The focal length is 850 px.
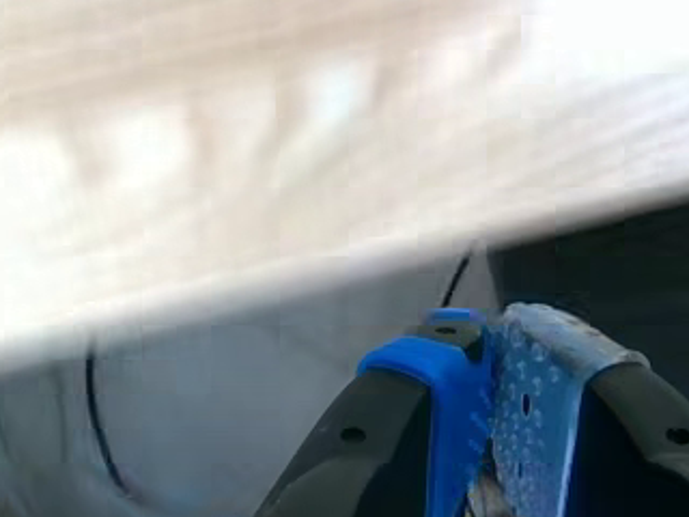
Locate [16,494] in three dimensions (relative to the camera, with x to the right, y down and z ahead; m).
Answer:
(-0.338, 0.245, 0.894)

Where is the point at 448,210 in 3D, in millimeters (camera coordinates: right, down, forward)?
(18, -8, 144)

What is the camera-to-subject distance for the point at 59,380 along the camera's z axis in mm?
896

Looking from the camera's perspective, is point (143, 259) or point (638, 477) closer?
point (638, 477)

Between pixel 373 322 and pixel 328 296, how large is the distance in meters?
0.05

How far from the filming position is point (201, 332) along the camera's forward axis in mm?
883

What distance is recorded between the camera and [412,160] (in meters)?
0.14

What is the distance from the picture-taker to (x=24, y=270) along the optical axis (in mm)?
150

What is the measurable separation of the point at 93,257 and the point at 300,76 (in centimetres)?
4.7

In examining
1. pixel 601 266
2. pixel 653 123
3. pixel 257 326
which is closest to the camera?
pixel 653 123

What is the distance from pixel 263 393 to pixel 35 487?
0.26 meters

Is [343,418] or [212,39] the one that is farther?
[212,39]

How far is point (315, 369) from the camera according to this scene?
87.0 centimetres

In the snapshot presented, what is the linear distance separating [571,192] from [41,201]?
3.56 inches

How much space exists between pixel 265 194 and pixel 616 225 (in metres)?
0.26

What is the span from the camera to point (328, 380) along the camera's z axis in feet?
2.85

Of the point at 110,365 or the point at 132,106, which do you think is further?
the point at 110,365

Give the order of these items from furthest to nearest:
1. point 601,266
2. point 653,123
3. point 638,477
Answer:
1. point 601,266
2. point 653,123
3. point 638,477

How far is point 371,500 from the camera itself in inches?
3.24

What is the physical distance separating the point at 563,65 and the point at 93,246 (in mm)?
86

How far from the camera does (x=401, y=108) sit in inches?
5.73

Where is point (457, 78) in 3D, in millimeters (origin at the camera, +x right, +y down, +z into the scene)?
(19, -30, 145)

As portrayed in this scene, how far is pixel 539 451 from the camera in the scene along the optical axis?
11.1cm
